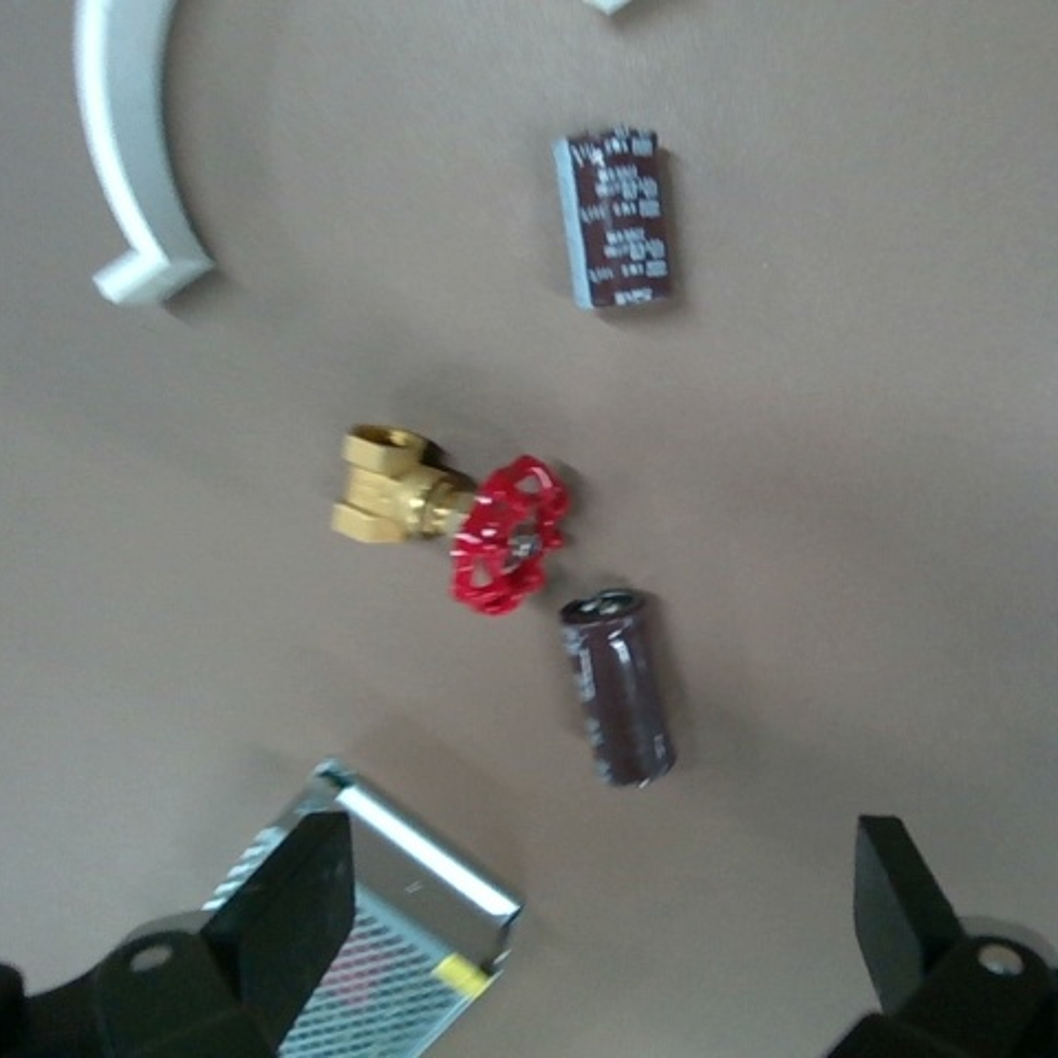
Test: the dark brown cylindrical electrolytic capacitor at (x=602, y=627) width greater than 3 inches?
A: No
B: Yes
A
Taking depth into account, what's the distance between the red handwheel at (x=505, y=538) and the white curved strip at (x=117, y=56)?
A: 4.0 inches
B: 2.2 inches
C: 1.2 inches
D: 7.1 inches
D
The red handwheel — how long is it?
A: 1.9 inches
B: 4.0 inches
A
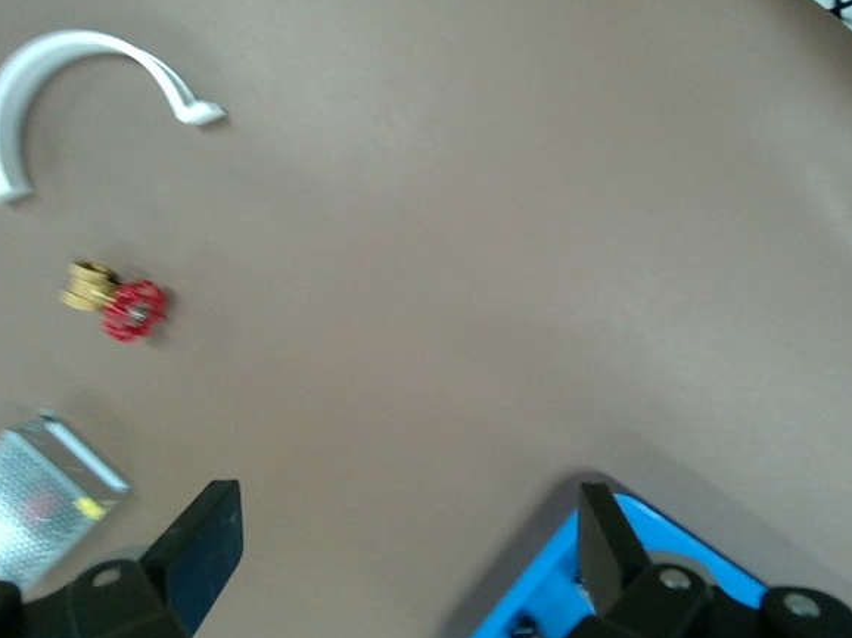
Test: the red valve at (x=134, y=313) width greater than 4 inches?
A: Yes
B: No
B
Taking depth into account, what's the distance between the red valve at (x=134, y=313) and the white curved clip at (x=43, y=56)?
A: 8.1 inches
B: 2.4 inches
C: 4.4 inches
A
